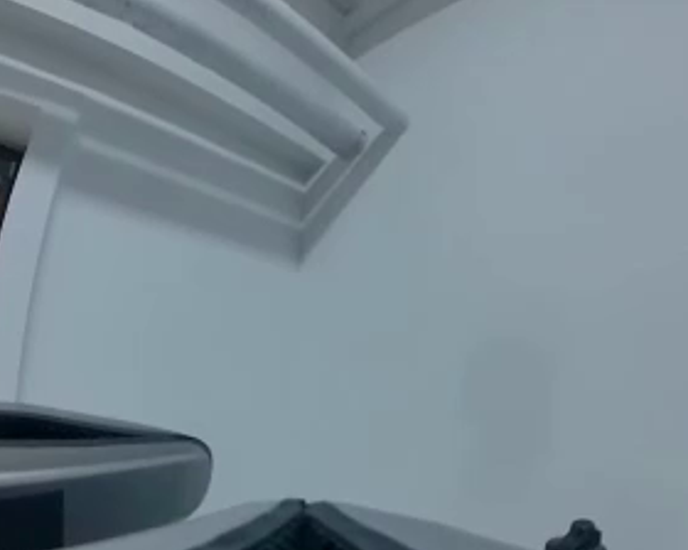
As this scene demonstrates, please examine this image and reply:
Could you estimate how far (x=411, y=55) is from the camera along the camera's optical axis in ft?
4.714

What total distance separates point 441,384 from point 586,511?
1.599 ft

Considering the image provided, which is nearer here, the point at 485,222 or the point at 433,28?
the point at 485,222

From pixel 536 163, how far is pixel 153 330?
120.6 centimetres

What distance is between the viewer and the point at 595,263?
33.10 inches

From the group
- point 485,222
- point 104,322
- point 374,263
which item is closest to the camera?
point 104,322

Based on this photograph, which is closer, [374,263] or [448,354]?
[448,354]

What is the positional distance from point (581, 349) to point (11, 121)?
5.576ft

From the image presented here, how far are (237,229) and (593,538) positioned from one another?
50.42 inches

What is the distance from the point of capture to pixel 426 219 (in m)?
1.195

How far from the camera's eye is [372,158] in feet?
4.661

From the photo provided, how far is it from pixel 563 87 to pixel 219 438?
150.7cm

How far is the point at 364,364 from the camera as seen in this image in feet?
3.912

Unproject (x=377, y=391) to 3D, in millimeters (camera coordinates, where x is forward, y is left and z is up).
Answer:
(1135, -109, -364)

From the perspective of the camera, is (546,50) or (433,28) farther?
(433,28)

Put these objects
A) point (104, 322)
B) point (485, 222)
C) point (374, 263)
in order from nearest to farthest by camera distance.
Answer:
point (104, 322)
point (485, 222)
point (374, 263)

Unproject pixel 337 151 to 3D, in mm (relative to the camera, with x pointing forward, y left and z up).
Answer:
(1470, 19, 495)

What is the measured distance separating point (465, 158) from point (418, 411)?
2.574 feet

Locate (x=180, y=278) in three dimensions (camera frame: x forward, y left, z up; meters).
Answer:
(1.108, 0.516, -0.004)

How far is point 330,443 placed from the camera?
1.188 metres

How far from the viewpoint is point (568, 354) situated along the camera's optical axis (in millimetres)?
825

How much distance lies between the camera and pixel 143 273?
1024mm

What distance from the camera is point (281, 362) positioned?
1.329m
